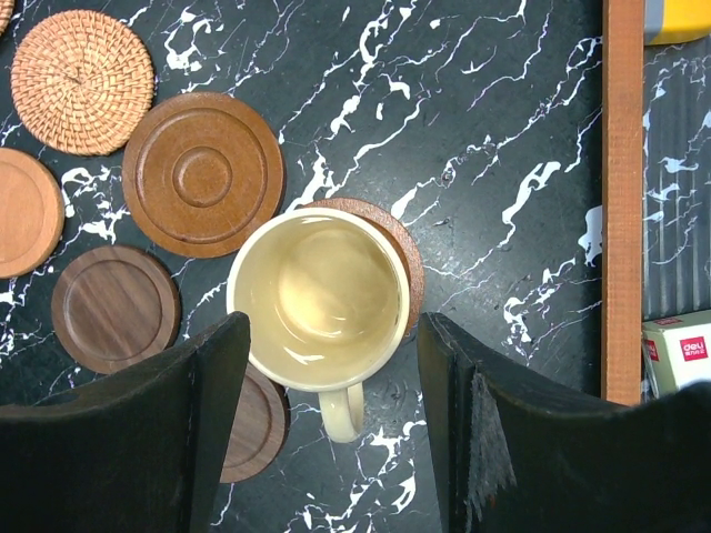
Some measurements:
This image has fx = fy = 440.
In this image, how far are the gripper's fingertips from the dark brown coaster at x=203, y=167? Answer in inches. Return JSON.
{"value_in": 7.4}
For the next grasp on the small box at x=674, y=341, shift left or shift right? Return JSON.
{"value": "right"}
How far in front of the end effector tip, along its axis, is the small box at x=674, y=341? Answer in inches. Return JSON.
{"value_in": 1.6}
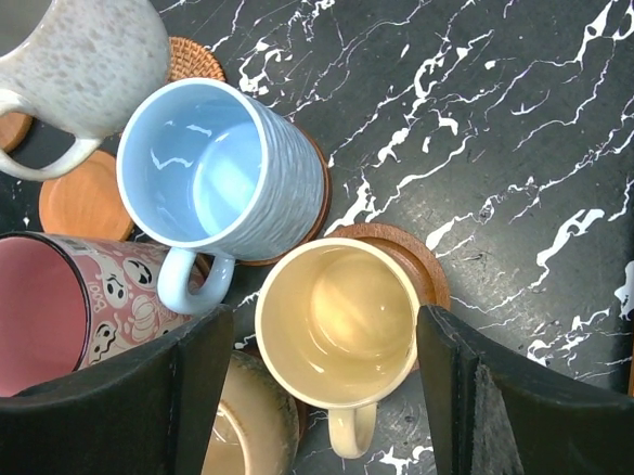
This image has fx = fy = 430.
In this image, how far are the gripper's fingertips from the yellow cup at x=338, y=304? Answer in inches. Return JSON.
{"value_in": 5.6}
For the next grasp on the blue cup at x=220, y=178, shift left or shift right? Return JSON.
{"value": "left"}
How far in front of the end effector tip, along its axis, is the dark brown coaster at x=403, y=246? Answer in inches. Return JSON.
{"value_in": 4.2}
